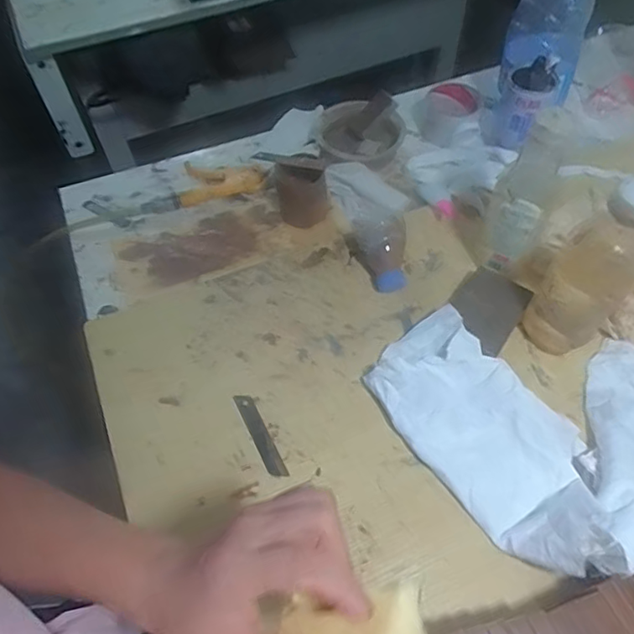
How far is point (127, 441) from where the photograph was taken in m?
0.558

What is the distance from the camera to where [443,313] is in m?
0.599

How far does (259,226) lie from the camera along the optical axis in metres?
0.738

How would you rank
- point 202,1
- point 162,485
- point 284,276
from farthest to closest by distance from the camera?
point 202,1 > point 284,276 > point 162,485

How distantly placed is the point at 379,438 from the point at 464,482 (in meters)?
0.091

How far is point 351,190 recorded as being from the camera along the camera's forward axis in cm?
76.1

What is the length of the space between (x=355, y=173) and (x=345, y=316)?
0.239m

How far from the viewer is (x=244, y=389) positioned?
59.3cm

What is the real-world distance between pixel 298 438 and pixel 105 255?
1.190ft

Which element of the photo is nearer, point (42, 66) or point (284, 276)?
point (284, 276)

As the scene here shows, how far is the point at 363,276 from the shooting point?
668 mm

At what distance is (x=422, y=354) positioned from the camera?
0.596m

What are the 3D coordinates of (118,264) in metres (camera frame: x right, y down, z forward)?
(-0.255, -0.067, 0.710)

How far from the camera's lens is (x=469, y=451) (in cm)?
54.1

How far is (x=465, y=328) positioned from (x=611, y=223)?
17.4 centimetres

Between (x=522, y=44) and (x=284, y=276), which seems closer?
(x=284, y=276)

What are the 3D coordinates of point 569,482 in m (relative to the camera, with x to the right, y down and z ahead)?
(0.237, 0.155, 0.518)

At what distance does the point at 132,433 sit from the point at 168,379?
0.224 ft

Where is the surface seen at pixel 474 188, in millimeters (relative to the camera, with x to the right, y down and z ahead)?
(209, -172, 737)

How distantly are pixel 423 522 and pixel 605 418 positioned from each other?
0.212m

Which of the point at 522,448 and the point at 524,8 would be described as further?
the point at 524,8

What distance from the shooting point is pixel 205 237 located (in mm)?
729

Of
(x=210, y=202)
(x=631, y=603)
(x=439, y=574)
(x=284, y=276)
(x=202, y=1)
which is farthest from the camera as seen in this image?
(x=202, y=1)
